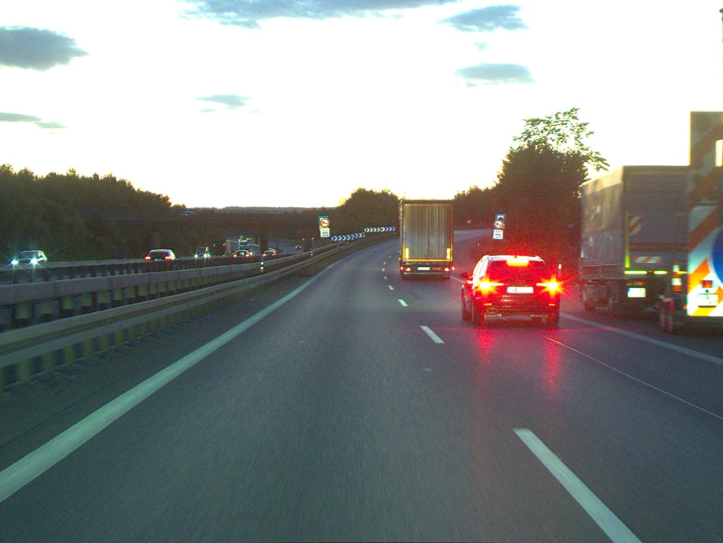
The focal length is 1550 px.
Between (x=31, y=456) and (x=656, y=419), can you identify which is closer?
(x=31, y=456)

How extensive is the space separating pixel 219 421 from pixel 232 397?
88.0 inches

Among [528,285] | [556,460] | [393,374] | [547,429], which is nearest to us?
[556,460]

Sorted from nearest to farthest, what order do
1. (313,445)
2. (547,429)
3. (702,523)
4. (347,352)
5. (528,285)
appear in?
(702,523) < (313,445) < (547,429) < (347,352) < (528,285)

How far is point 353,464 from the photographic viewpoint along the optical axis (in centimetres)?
1111

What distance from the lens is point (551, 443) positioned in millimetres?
12334

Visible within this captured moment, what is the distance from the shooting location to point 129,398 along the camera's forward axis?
15568 millimetres

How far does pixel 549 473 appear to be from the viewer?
418 inches

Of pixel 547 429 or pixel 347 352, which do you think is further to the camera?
pixel 347 352

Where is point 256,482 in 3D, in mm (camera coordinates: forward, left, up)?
(10200, 689, -1377)

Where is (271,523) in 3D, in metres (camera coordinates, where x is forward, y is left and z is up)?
(8.69, 0.51, -1.40)

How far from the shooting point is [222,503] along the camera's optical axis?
30.6ft

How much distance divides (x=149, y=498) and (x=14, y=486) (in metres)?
1.09

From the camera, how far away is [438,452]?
1180 centimetres

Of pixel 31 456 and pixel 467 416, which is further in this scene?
pixel 467 416

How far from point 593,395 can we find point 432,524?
309 inches

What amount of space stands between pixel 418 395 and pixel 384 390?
0.68 meters

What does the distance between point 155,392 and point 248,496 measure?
6.85 metres

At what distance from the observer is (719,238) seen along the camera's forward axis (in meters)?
27.2

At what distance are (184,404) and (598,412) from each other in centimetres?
401

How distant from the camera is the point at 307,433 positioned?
1286cm

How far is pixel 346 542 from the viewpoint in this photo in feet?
26.9

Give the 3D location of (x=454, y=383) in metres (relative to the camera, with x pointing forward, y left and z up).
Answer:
(17.81, -1.07, -1.27)
